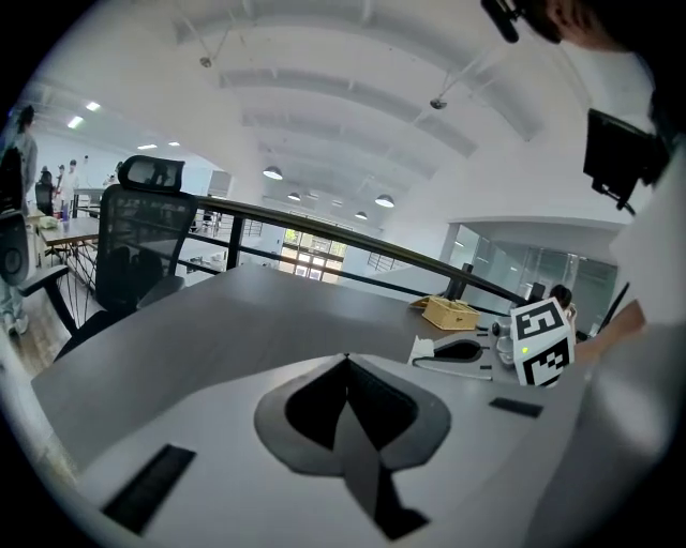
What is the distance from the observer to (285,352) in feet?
0.887

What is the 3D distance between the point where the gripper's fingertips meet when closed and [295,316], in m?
0.332

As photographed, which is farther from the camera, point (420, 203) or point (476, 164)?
point (420, 203)

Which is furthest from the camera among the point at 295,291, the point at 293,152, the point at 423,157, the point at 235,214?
the point at 293,152

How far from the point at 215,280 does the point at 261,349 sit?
1.118 feet

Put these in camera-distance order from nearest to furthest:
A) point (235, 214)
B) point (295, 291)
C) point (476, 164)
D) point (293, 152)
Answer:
point (295, 291), point (235, 214), point (476, 164), point (293, 152)

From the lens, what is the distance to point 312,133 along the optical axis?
343.0 cm

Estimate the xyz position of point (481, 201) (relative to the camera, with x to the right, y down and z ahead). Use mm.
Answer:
(2580, -1370, 2312)

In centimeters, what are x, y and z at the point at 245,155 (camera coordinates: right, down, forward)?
(-308.4, -379.1, 396.5)

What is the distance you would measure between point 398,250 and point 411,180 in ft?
16.446

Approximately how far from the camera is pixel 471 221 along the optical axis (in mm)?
2631

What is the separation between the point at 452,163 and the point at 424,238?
2100mm

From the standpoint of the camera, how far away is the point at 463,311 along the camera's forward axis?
0.590 m

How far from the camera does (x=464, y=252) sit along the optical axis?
3.996 metres

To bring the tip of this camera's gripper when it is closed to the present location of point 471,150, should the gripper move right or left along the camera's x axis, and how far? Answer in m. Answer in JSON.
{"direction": "right", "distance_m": 2.747}

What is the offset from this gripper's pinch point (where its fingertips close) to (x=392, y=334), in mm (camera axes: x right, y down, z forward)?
(136, 121, 334)

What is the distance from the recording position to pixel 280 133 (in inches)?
138.86

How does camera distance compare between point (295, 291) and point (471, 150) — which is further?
point (471, 150)

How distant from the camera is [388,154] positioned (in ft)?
12.209

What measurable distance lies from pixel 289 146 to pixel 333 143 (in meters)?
1.470

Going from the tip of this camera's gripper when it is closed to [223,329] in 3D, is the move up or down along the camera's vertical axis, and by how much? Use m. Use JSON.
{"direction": "down", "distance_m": 0.054}

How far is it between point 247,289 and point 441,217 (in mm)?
4293

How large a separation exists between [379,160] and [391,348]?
5.157 meters

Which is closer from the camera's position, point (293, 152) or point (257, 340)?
point (257, 340)

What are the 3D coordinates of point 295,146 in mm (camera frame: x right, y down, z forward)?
(-1467, -3945, 4050)

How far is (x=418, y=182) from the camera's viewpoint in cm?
448.5

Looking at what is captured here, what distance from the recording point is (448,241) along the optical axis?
3.508 metres
